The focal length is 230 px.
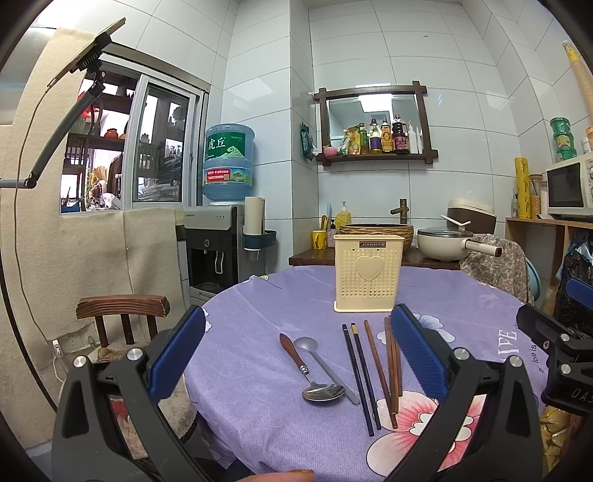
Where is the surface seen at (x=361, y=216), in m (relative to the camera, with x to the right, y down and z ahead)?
(0.404, -0.149, 1.371)

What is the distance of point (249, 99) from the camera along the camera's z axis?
115.6cm

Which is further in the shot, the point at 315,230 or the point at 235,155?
the point at 315,230

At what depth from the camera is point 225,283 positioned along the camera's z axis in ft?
3.277

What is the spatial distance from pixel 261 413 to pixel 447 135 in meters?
1.567

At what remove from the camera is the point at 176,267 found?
1.026m

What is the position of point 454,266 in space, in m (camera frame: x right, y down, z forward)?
(0.661, 0.108, 0.785)

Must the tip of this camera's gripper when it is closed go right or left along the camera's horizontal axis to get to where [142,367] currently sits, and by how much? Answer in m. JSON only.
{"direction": "left", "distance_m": 0.054}

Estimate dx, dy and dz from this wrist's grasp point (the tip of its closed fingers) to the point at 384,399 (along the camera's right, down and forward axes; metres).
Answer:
(0.097, 0.140, 0.061)

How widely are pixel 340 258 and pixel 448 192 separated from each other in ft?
3.725

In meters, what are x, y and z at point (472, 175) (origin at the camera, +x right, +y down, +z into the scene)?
(1.082, -0.395, 1.048)

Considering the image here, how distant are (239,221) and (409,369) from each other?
871 mm

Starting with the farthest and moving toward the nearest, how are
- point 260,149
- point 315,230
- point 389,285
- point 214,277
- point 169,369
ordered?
1. point 315,230
2. point 260,149
3. point 214,277
4. point 389,285
5. point 169,369

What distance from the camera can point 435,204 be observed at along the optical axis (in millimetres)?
1176

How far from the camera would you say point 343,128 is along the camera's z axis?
4.457ft

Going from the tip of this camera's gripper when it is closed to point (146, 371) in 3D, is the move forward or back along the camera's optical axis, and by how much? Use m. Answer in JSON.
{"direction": "back", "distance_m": 0.074}

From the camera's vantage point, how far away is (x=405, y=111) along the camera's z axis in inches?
46.25

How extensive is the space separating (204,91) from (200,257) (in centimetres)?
99.4

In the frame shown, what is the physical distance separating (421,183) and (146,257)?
5.005 feet

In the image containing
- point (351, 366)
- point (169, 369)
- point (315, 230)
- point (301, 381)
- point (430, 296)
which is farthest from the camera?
point (315, 230)

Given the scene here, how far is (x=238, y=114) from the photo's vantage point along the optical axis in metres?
1.194

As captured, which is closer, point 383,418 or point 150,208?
point 383,418

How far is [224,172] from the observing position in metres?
0.981

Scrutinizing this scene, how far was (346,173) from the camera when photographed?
1.379 meters

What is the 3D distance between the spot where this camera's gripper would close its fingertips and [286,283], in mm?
519

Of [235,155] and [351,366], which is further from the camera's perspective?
[235,155]

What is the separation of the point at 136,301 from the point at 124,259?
18.73 inches
